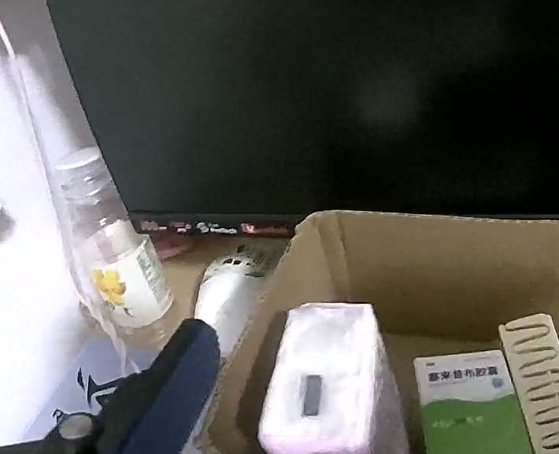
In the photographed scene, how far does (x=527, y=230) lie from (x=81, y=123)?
379mm

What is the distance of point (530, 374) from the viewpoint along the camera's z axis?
20.5 cm

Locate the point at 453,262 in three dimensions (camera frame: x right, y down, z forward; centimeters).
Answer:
(9.3, 2.0, 24.8)

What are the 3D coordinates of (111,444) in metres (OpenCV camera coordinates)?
(-0.029, 0.035, 0.071)

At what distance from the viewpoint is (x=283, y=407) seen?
160 millimetres

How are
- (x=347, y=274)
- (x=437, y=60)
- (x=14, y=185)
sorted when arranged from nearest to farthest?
(x=437, y=60)
(x=347, y=274)
(x=14, y=185)

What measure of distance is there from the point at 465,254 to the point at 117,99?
0.21 metres

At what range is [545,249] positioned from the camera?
0.22 meters

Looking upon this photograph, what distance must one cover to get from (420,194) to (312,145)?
60mm

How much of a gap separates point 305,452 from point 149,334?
240 millimetres

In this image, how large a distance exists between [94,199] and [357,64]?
0.20 m

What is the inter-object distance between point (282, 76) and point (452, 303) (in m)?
0.16

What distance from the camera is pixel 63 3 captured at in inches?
8.87

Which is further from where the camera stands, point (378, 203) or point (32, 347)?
point (32, 347)

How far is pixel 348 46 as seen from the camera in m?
0.20

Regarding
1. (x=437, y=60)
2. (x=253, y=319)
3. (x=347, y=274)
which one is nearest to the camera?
(x=437, y=60)

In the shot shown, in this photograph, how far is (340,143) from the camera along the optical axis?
0.23 metres

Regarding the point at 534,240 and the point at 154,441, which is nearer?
the point at 154,441

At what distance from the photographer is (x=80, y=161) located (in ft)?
0.98

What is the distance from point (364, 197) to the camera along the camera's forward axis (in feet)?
0.82

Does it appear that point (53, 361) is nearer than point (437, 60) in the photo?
No

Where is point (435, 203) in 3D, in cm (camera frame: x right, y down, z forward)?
(8.0, -1.2, 23.9)

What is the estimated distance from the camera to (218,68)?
0.23 metres
